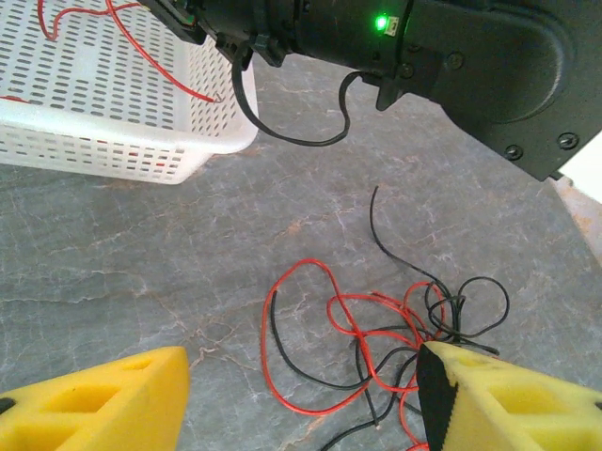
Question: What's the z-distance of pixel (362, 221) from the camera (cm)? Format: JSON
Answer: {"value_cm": 42.8}

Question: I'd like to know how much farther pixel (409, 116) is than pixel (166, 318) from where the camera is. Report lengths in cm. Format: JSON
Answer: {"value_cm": 30.4}

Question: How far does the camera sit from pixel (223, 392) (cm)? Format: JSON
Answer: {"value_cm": 27.7}

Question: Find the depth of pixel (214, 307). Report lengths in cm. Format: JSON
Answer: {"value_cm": 30.6}

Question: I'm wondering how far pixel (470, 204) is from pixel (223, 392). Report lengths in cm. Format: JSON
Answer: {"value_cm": 43.5}

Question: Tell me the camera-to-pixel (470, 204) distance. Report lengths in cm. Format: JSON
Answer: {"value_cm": 53.9}

